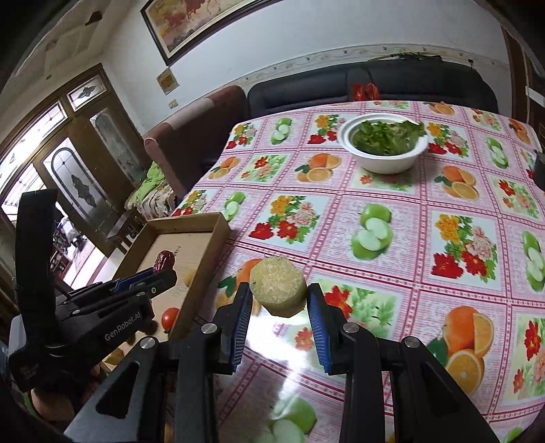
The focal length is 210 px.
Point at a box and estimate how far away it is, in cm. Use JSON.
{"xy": [196, 239], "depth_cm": 34.1}
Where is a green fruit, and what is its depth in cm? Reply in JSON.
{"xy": [371, 210], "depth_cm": 25.7}
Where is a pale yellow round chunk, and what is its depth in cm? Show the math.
Position in the image: (277, 283)
Edge pixels: (261, 304), (297, 269)
Size in the image = sqrt((297 - 261)^2 + (304 - 269)^2) = 50 px
Real size ≈ 2.7 cm
Depth = focal length * real size / size in the image = 210 * 2.7 / 50 = 11.3 cm
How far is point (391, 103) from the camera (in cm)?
35.2
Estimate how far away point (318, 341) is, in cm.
8.2
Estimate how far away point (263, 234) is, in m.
0.299
